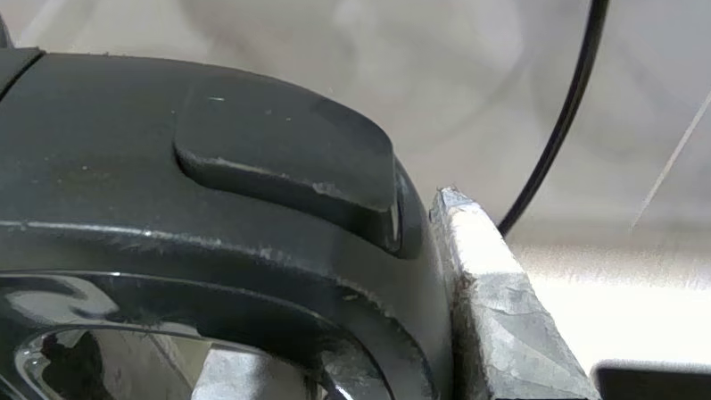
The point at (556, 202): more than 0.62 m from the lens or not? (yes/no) No.
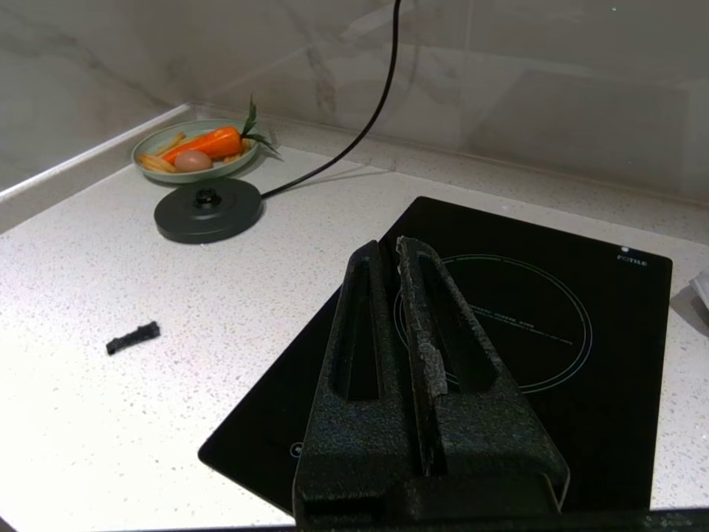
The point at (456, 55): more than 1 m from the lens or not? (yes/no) No.
